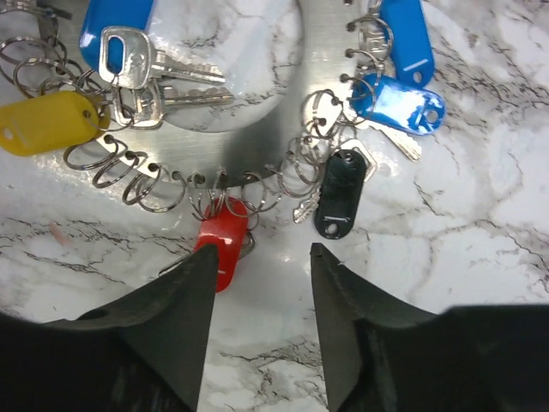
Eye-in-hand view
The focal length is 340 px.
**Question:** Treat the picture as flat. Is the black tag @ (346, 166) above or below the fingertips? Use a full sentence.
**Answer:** The black tag @ (346, 166) appears above the fingertips in the picture.

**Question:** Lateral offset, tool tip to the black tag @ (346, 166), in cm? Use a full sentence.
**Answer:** Centering the tool tip on the black tag @ (346, 166) calls for a sideways translation of 4.2 centimetres right.

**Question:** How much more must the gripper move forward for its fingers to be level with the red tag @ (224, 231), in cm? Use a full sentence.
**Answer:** Along where the gripper points, the separation between its tips and the red tag @ (224, 231) is 1.7 centimetres.

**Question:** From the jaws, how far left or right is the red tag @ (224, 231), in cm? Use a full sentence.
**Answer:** The lateral offset of the red tag @ (224, 231) from the gripper fingertips is 1.9 centimetres left.

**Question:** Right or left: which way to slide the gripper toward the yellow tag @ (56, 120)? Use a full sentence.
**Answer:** To line up with the yellow tag @ (56, 120), the gripper must shift left.

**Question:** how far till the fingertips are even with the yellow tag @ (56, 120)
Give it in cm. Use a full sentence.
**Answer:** The forward offset of the yellow tag @ (56, 120) from the gripper's fingertips along the approach axis is 3.7 centimetres.

